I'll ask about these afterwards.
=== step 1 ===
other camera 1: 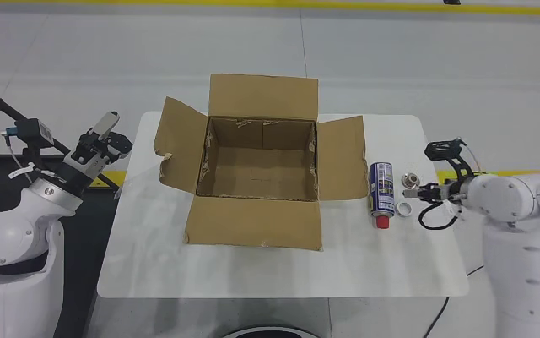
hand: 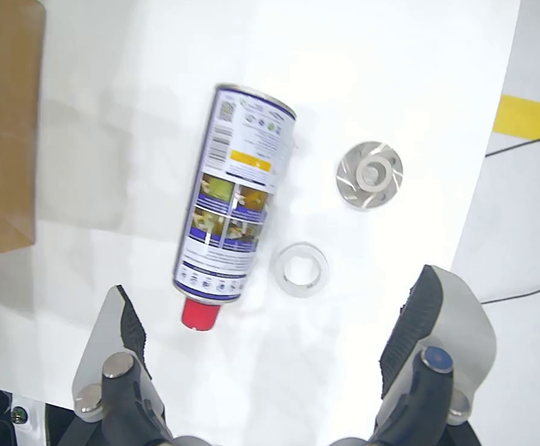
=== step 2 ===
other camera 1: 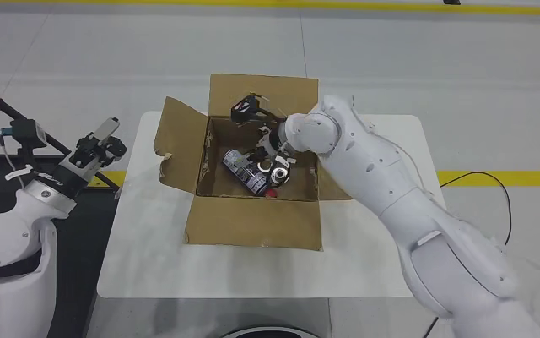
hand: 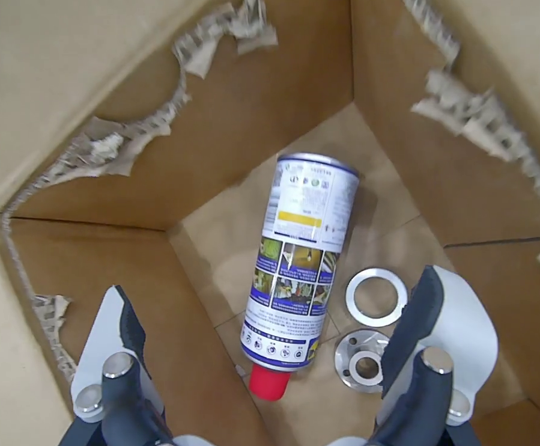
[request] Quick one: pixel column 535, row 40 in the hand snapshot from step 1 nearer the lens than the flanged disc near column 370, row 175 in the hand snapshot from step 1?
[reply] No.
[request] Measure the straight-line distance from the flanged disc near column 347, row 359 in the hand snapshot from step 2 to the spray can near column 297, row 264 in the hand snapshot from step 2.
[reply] In the real scene, the flanged disc near column 347, row 359 in the hand snapshot from step 2 and the spray can near column 297, row 264 in the hand snapshot from step 2 are separated by 10.9 cm, point to point.
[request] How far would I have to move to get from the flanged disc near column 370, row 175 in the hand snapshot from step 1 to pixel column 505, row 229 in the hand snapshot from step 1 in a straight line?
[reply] The vector from the flanged disc near column 370, row 175 in the hand snapshot from step 1 to pixel column 505, row 229 in the hand snapshot from step 1 has a length of 71.5 cm.
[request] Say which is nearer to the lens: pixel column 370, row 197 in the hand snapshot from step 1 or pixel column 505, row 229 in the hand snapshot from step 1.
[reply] When pixel column 370, row 197 in the hand snapshot from step 1 and pixel column 505, row 229 in the hand snapshot from step 1 are compared by distance to the camera, the closer is pixel column 370, row 197 in the hand snapshot from step 1.
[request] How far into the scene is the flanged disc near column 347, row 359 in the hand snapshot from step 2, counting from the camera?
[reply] The flanged disc near column 347, row 359 in the hand snapshot from step 2 lies at roughly 24.5 cm from the camera.
